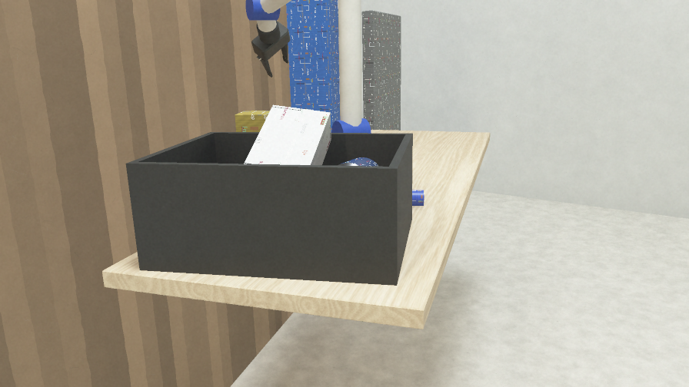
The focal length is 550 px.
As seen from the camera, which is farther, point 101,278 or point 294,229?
point 101,278

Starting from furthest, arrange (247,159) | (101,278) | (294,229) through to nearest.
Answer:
(101,278), (247,159), (294,229)

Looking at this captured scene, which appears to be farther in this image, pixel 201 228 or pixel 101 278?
pixel 101 278

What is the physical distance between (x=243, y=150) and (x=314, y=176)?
360mm

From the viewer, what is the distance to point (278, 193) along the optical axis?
0.775m

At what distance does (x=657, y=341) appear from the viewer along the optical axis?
84.61 inches

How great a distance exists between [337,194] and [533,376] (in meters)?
1.510

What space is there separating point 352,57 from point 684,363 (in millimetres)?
1709

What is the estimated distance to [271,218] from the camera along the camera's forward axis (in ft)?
2.583

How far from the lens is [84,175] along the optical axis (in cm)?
121.9

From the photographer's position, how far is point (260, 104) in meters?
2.018

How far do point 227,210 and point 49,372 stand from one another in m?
0.677

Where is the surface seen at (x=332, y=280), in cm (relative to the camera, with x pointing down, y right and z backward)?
(12.6, -1.7, -79.5)

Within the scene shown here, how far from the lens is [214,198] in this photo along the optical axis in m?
0.796

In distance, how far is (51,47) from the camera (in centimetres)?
111.3

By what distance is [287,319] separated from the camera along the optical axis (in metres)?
2.385

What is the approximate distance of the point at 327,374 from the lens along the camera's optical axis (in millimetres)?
1984

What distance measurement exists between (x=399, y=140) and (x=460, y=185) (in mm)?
356

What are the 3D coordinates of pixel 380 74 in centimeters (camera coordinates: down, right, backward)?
(-54.2, 16.3, -250.3)

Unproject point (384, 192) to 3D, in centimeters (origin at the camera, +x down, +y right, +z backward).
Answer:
(-0.2, 5.4, -74.6)

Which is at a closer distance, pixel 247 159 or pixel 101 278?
pixel 247 159

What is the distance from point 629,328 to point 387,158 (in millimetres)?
1751

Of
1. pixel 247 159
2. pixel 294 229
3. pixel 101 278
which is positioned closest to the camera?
pixel 294 229
